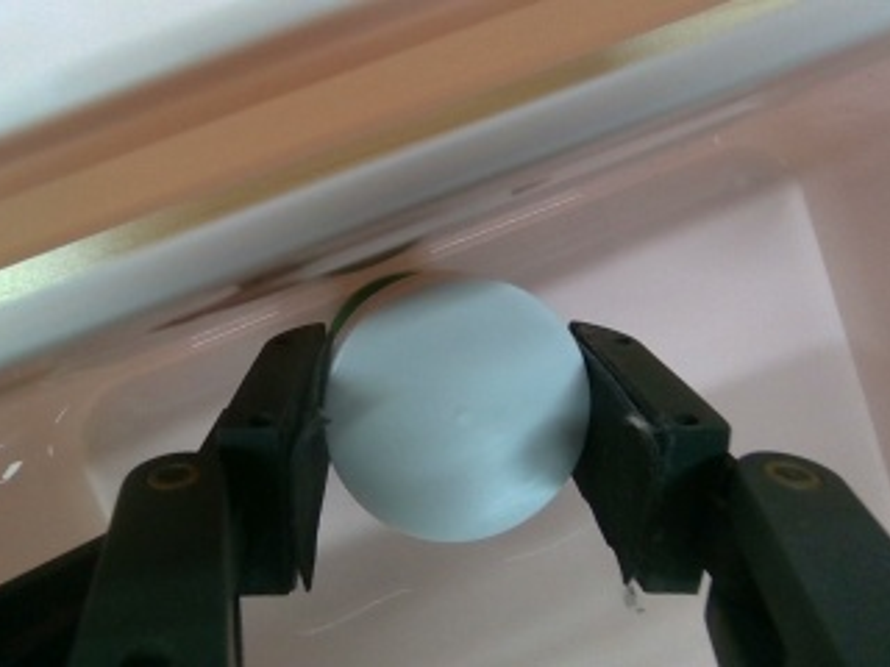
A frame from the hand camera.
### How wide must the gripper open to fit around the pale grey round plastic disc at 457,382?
My estimate is 40 millimeters.

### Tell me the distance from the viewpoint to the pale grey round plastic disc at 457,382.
That's 89 millimeters.

